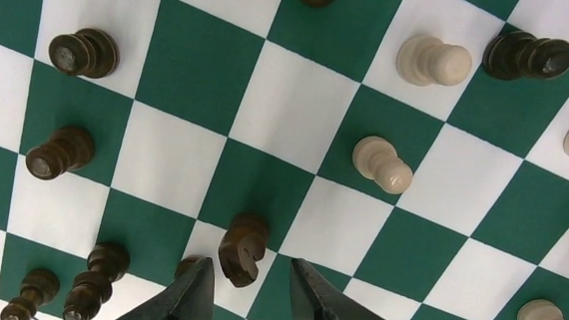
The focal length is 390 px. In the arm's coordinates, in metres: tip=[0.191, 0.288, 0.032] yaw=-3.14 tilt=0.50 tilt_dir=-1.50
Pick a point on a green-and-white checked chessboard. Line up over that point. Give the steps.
Green-and-white checked chessboard: at (242, 98)
Going straight down, the gripper lands at: (248, 270)
Error right in the picture ≈ -0.002 m
Error up in the picture ≈ 0.062 m
Picture right, in the arm's axes = (cos(yaw), sin(yaw)) = (cos(-3.14), sin(-3.14)) = (-1.000, -0.002)
Picture up, in the arm's axes = (-sin(yaw), cos(yaw)) = (0.002, -1.000)
Move = error right × picture right + error up × picture up = -0.002 × (-1.000, -0.002) + 0.062 × (0.002, -1.000) = (0.002, -0.062) m
New position = tip + move = (0.191, 0.288) + (0.002, -0.062) = (0.193, 0.226) m
Distance to move = √(0.002² + (-0.062)²) = 0.062 m
Lined up already (within 0.02 m)? 0.062 ≥ 0.02, so no
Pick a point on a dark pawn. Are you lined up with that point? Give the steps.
Dark pawn: at (514, 55)
Going straight down, the gripper lands at: (248, 270)
Error right in the picture ≈ 0.086 m
Error up in the picture ≈ 0.076 m
Picture right, in the arm's axes = (cos(yaw), sin(yaw)) = (cos(-3.14), sin(-3.14)) = (-1.000, -0.002)
Picture up, in the arm's axes = (-sin(yaw), cos(yaw)) = (0.002, -1.000)
Move = error right × picture right + error up × picture up = 0.086 × (-1.000, -0.002) + 0.076 × (0.002, -1.000) = (-0.086, -0.076) m
New position = tip + move = (0.191, 0.288) + (-0.086, -0.076) = (0.105, 0.212) m
Distance to move = √((-0.086)² + (-0.076)²) = 0.115 m
Lined up (within 0.02 m)? 0.115 ≥ 0.02, so no
